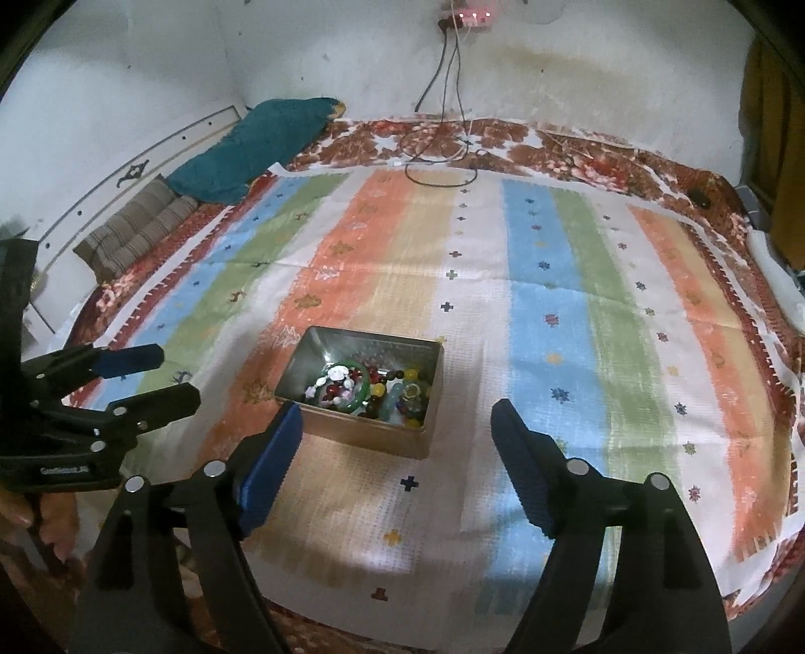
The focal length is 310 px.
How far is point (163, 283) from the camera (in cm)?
49.6
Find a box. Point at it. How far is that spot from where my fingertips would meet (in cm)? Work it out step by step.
Where the fingertips would meet: pixel (404, 414), depth: about 12.9 cm
Box: pixel (322, 346), depth: about 32.7 cm
Forward = object depth - fingertip depth = 32.7 - 12.9 = 19.8 cm
Right of the fingertips: about -8.6 cm
Down from the fingertips: about -1.8 cm
Straight-line distance = sqrt(forward^2 + right^2 + down^2) = sqrt(19.8^2 + (-8.6)^2 + (-1.8)^2) = 21.7 cm
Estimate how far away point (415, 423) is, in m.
0.29
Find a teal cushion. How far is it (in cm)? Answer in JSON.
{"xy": [277, 128], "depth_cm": 79.5}
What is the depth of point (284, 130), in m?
0.80
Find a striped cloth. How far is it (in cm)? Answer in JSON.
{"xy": [585, 305], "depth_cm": 37.8}
